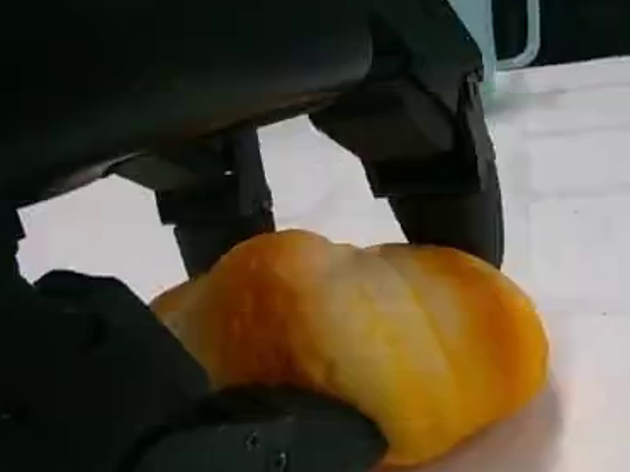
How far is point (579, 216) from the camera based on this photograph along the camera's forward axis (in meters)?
0.25

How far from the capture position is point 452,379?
12.9 cm

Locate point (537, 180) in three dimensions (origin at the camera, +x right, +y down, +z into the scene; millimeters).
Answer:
(100, -25, 295)

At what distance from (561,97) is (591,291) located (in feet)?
0.77

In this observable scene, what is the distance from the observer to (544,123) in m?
0.37

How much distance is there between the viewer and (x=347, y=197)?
32.5 cm

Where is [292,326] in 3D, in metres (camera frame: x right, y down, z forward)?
(-0.004, 0.016, 0.119)

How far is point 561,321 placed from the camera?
19.3 centimetres

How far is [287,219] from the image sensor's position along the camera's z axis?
31.5cm

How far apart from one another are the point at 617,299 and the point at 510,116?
21.4cm

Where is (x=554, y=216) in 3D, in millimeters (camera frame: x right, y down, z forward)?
(95, -8, 259)

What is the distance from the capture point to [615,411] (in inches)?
6.04

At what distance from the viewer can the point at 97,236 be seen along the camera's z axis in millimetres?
357

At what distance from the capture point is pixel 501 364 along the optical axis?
0.14 meters

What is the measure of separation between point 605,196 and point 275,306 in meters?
0.19

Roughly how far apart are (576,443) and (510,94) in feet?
1.07

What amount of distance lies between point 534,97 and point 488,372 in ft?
1.05
